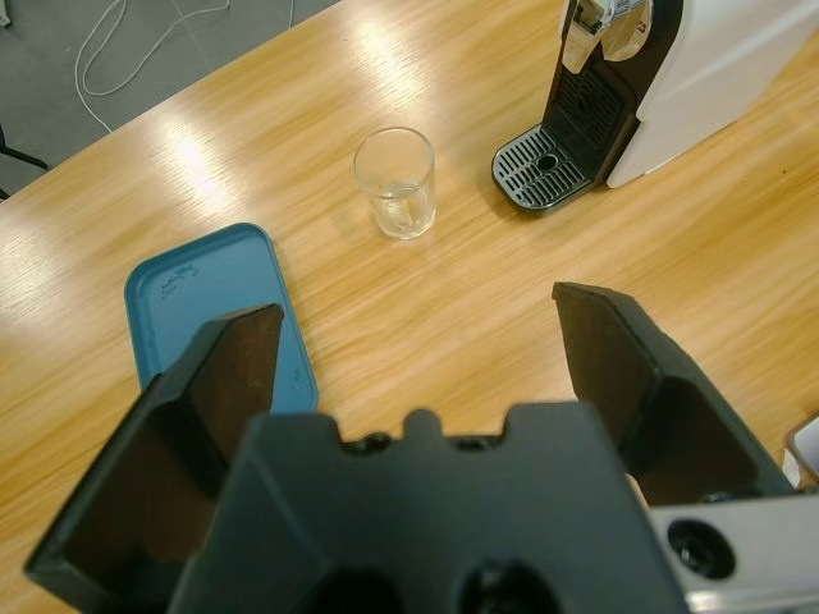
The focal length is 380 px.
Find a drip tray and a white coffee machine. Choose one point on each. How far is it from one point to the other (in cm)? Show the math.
Drip tray: at (535, 172), depth ≈ 38.0 cm
White coffee machine: at (655, 73), depth ≈ 25.0 cm
Difference across the image ≈ 4.3 cm
Depth difference = 38.0 − 25.0 = 13.0 cm
Total distance = √(difference across the image² + depth difference²) = √(4.3² + 13.0²) = 13.7 cm
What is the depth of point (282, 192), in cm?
43.3
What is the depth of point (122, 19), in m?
1.62
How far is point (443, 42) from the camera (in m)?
0.46
